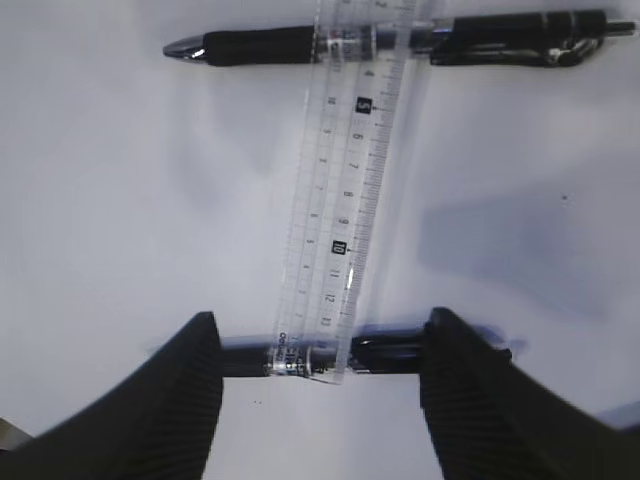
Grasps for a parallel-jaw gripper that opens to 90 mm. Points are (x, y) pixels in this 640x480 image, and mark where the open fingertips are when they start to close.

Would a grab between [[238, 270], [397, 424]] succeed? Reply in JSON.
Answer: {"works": false, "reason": "slips"}

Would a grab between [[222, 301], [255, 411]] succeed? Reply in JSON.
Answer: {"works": true}

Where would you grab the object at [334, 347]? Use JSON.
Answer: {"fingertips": [[217, 360], [431, 334]]}

